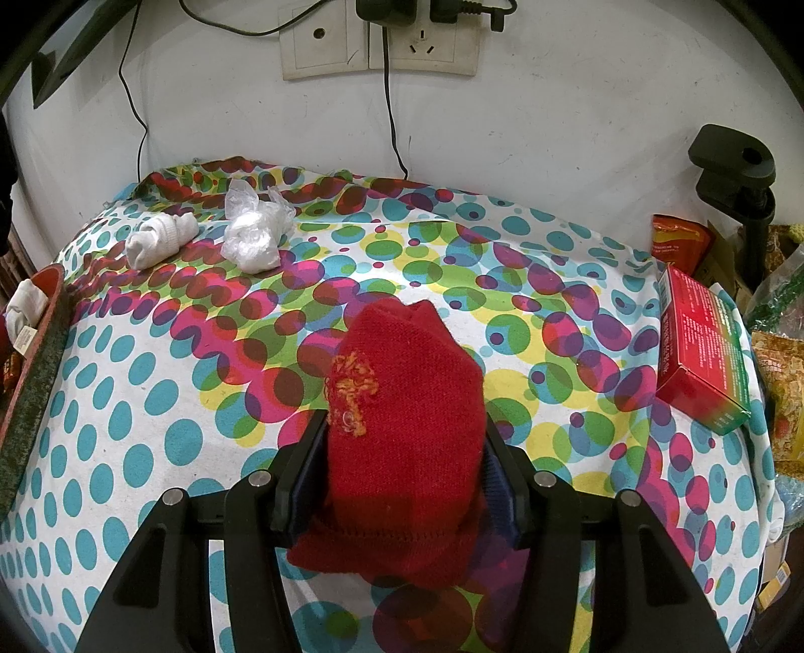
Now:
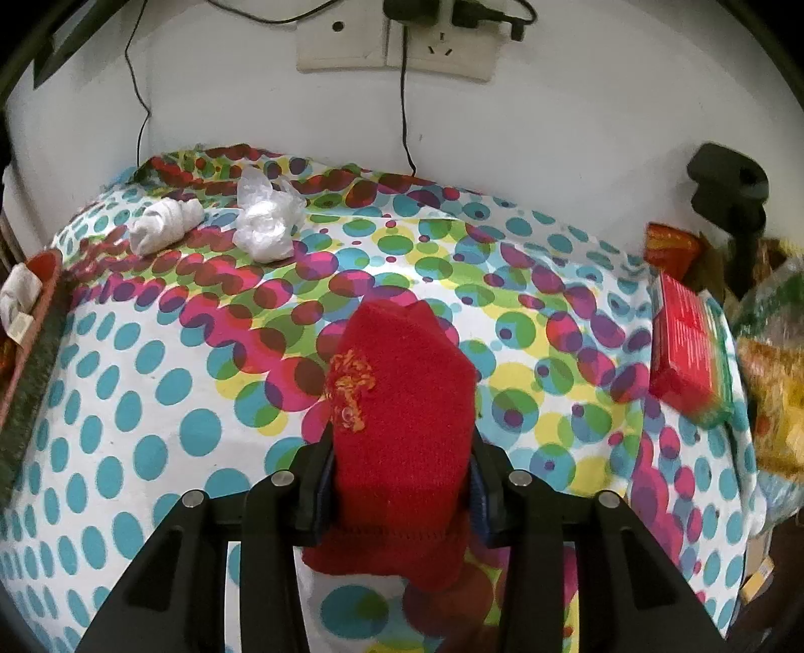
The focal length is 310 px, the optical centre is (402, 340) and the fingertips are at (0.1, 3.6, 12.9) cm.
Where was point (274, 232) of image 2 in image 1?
[259, 242]
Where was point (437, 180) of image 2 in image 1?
[431, 182]
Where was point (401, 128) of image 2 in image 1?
[389, 131]
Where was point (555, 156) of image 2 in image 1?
[549, 150]
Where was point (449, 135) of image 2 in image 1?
[438, 135]
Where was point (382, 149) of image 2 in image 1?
[373, 154]
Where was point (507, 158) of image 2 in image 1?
[500, 155]
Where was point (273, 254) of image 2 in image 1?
[259, 265]
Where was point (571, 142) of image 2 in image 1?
[564, 134]
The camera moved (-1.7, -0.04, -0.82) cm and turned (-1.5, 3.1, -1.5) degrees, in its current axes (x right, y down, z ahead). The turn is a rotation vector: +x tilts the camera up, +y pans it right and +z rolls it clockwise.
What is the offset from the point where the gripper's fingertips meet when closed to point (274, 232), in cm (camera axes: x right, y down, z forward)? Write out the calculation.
In image 1: (259, 242)
Lens distortion: too large to triangulate
Depth by eye ≈ 17.8 cm
Right of the camera ≈ -8.2 cm
Down from the camera ≈ -6.9 cm
From the fingertips = (right, down, depth) - fingertips = (-8.2, -6.9, 17.8) - (0.1, 3.6, 12.9) = (-8.3, -10.5, 4.9) cm
If I closed now, would that point be between the fingertips? no
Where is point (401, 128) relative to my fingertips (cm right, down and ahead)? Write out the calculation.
In image 1: (389, 131)
Lens distortion: large, but it has little effect on this depth
Corrected for the turn = (389, 131) rotated by (1.5, -3.1, 1.5) degrees = (377, 118)
Shift in x = 377 - 401 = -24 px
Pixels from centre = 377 - 402 = -25 px
Depth = (focal length * move right - pixels from centre * move ahead) / shift = (310 * (-1.7) - (-25) * (-0.82)) / (-24) = (-527 - 20.5) / (-24) = -547.5 / (-24) = 22.8 cm
Right of the camera ≈ -0.1 cm
Down from the camera ≈ -18.7 cm
From the fingertips = (right, down, depth) - fingertips = (-0.1, -18.7, 22.8) - (0.1, 3.6, 12.9) = (-0.2, -22.3, 9.9) cm
If I closed now, would that point be between the fingertips? no
